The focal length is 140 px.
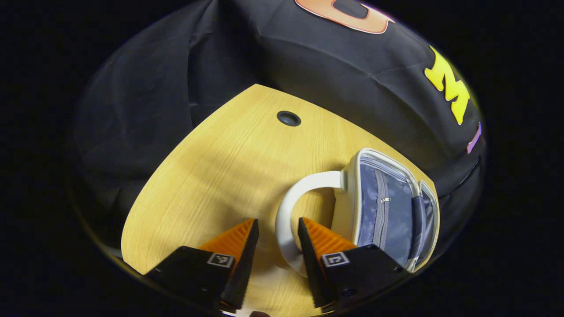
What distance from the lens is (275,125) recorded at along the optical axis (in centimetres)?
24.2

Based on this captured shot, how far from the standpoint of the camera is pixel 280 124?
25.0 cm

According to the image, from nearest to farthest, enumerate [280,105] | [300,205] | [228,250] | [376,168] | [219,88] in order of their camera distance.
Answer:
[228,250] → [300,205] → [376,168] → [280,105] → [219,88]

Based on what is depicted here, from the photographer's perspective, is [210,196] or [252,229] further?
[210,196]

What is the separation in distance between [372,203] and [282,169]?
0.130 metres

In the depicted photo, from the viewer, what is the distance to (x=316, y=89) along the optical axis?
332 mm

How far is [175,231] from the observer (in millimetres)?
92

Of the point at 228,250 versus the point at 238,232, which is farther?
the point at 238,232

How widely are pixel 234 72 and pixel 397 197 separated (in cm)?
51.8

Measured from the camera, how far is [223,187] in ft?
0.472

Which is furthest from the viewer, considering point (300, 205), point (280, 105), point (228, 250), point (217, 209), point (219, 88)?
point (219, 88)

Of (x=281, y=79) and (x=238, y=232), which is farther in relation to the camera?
(x=281, y=79)

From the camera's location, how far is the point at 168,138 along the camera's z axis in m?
0.388

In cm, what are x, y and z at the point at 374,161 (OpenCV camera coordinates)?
(14.3, 0.1, 18.3)

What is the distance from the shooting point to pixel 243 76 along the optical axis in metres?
0.336

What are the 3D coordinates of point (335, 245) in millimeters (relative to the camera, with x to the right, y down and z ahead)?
(40, 71, 81)

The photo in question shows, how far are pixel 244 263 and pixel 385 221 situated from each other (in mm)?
175

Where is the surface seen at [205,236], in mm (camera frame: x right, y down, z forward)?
(-73, 83, 104)

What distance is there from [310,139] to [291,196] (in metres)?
0.161

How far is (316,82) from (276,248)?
40.5cm

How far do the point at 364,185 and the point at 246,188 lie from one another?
14.5 centimetres

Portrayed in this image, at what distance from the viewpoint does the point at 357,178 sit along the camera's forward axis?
131 mm

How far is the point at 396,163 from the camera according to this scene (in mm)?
193
